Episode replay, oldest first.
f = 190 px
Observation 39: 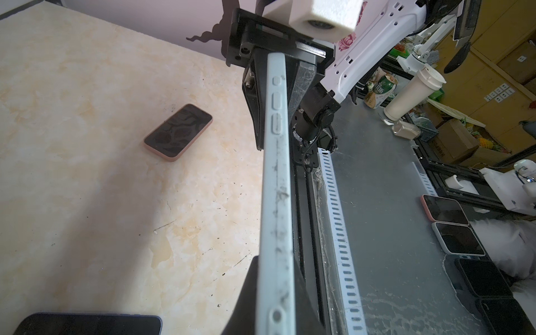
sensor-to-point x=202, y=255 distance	302 millimetres.
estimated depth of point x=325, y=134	558 millimetres.
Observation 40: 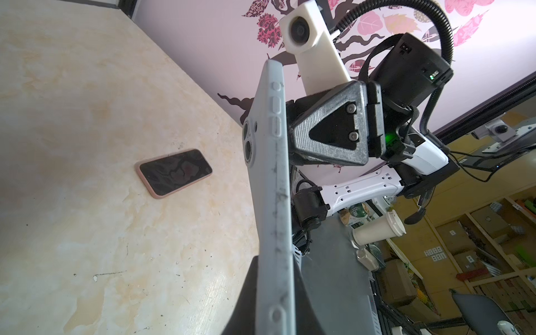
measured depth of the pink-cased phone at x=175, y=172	391 millimetres.
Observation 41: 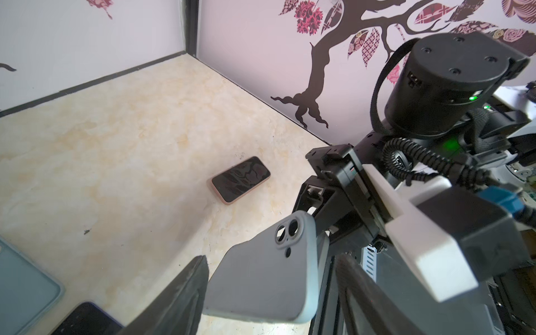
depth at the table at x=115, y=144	412 millimetres.
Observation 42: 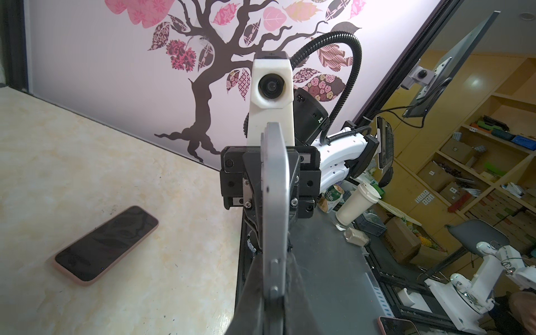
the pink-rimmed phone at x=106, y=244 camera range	339 millimetres.
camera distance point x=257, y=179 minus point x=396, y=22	-421 millimetres.
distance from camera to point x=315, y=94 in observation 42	649 millimetres.
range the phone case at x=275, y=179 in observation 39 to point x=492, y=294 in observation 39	675 millimetres.
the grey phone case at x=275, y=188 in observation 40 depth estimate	69 millimetres.
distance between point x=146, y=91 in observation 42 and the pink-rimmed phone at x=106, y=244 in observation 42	449 millimetres.
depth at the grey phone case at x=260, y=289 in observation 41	149 millimetres.
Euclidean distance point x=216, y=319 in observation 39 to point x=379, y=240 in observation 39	361 millimetres.
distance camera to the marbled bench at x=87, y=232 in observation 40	257 millimetres.
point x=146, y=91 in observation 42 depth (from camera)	604 millimetres.
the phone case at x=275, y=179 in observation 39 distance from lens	69 millimetres.
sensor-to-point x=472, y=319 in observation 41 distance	460 millimetres.
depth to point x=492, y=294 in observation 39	425 millimetres.
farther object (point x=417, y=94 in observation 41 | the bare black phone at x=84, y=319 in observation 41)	The bare black phone at x=84, y=319 in observation 41.
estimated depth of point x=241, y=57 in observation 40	641 millimetres.
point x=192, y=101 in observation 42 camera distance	629 millimetres.
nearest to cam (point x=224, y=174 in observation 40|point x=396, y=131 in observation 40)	Point x=396, y=131 in observation 40.
